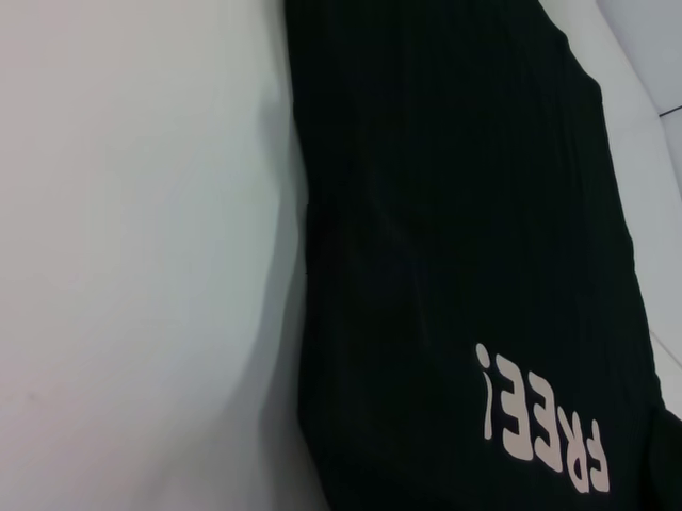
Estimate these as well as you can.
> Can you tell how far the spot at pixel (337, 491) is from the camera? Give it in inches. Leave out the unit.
9
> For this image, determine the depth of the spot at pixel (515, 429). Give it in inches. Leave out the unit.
14
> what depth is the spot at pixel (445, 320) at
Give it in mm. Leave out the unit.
323
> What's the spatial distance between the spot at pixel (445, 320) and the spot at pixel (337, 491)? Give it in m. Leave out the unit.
0.13
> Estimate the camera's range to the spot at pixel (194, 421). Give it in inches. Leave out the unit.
8
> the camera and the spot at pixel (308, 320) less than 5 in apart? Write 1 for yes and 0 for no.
0
